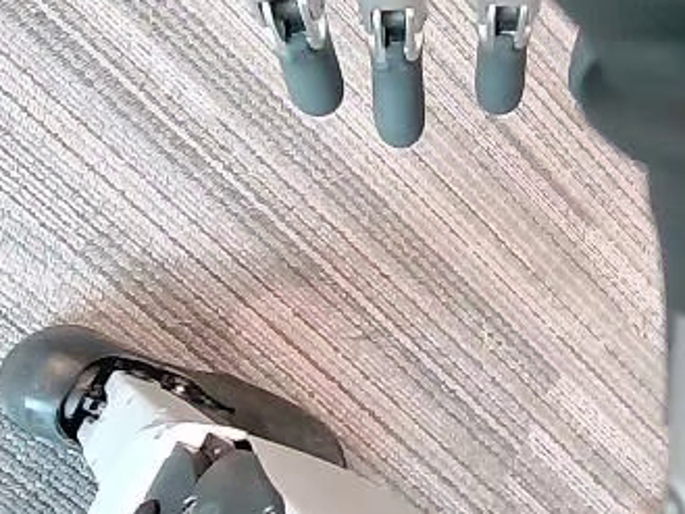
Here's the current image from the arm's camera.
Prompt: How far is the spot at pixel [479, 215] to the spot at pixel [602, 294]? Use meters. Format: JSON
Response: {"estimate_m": 0.120}

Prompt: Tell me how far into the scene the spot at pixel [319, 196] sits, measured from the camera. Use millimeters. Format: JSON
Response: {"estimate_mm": 417}

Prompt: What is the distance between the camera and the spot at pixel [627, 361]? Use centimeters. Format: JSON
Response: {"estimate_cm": 46.6}

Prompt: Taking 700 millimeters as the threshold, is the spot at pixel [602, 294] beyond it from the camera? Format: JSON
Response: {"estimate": false}

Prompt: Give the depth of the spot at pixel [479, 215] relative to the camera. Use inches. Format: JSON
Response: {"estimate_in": 17.5}

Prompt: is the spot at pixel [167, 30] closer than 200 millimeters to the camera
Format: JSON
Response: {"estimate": false}

